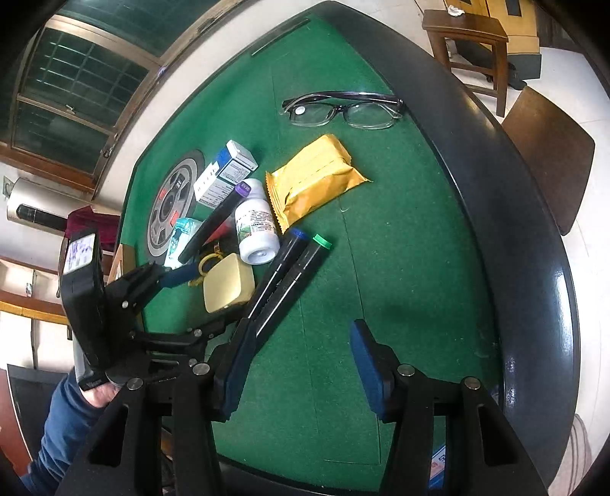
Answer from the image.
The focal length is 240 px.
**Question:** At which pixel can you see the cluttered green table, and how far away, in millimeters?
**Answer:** (400, 237), 151 millimeters

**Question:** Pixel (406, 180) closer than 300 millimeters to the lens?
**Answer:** yes

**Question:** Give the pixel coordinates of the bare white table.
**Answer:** This photo doesn't show any bare white table.

